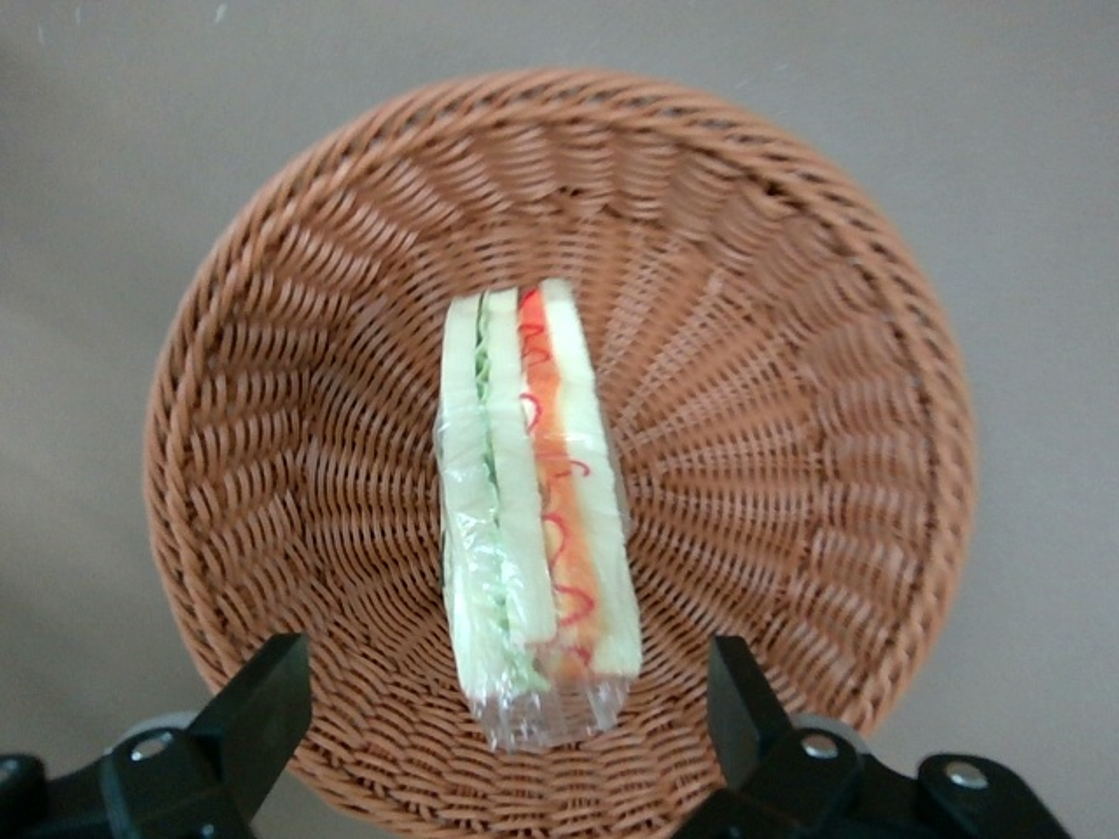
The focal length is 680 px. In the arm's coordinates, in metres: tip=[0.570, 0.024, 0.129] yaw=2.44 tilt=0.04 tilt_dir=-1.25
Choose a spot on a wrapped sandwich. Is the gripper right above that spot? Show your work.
Wrapped sandwich: at (534, 526)
Spot straight below the gripper: (515, 637)
Error right in the image ≈ 0.004 m
Error up in the image ≈ 0.022 m
Image right, in the arm's axes = (cos(yaw), sin(yaw)) = (cos(2.44), sin(2.44)) = (-0.764, 0.645)
Image up, in the arm's axes = (-sin(yaw), cos(yaw)) = (-0.645, -0.764)
Move = error right × image right + error up × image up = 0.004 × (-0.764, 0.645) + 0.022 × (-0.645, -0.764) = (-0.017, -0.014) m
Target = tip + move = (0.570, 0.024) + (-0.017, -0.014) = (0.553, 0.010) m
Distance to move = √((-0.017)² + (-0.014)²) = 0.022 m
Lined up (within 0.02 m)? 0.022 ≥ 0.02, so no
